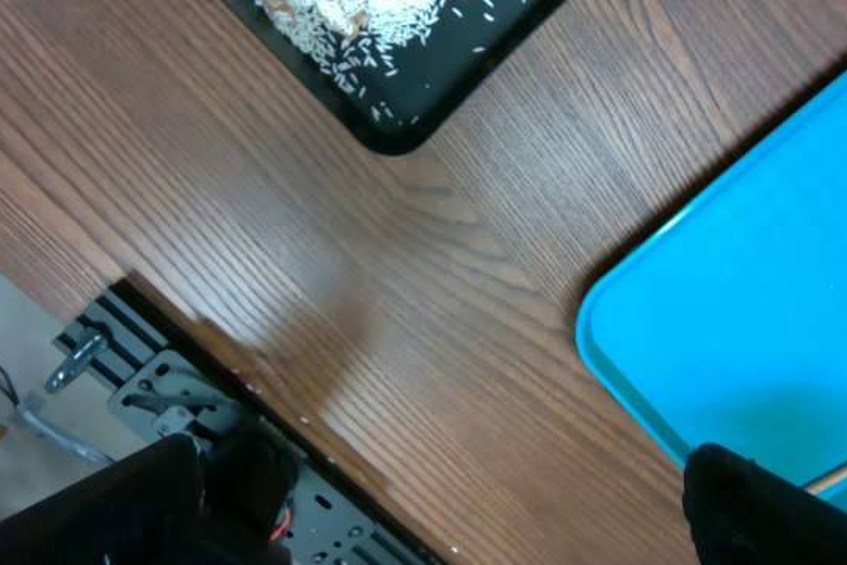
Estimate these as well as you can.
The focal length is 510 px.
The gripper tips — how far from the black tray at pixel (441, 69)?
26.2 cm in a straight line.

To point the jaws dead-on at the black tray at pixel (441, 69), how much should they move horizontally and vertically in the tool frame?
It's 0.3 cm left and 5.4 cm up.

